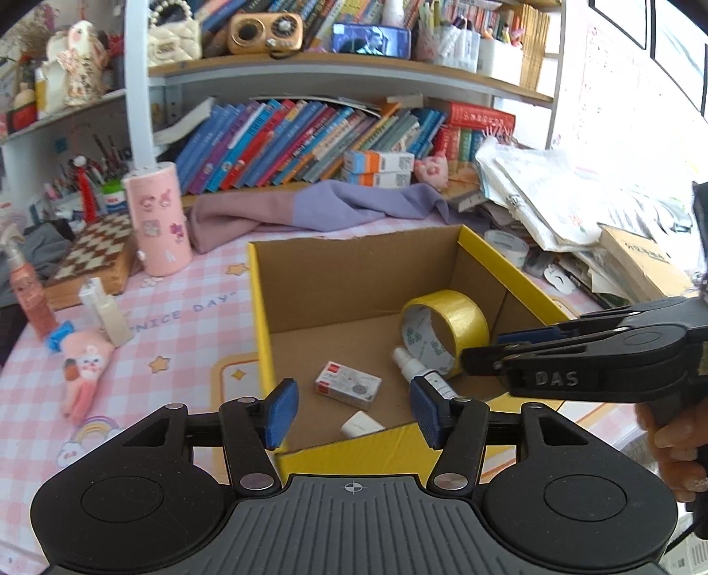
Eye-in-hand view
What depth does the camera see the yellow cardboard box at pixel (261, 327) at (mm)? 207
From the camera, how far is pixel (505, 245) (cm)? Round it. 52
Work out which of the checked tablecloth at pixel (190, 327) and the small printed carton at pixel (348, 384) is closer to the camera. small printed carton
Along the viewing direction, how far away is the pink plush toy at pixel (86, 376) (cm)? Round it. 25
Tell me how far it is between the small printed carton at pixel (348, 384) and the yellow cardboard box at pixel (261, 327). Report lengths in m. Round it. 0.12
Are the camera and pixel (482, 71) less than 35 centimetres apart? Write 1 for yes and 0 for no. 0
